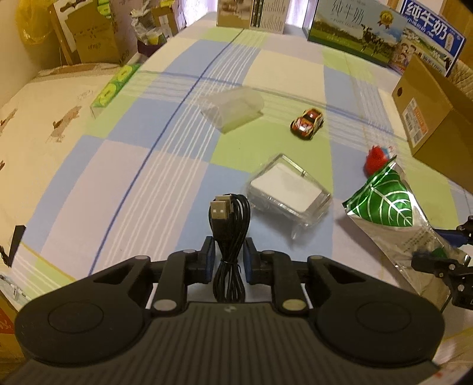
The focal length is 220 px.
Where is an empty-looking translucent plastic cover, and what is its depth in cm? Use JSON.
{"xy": [233, 108], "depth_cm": 27.0}
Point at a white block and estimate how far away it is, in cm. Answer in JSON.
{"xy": [288, 189], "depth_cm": 19.3}
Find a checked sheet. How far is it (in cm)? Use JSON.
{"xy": [165, 166], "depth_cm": 24.0}
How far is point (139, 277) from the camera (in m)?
0.079
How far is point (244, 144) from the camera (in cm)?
26.6
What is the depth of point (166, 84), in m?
0.324
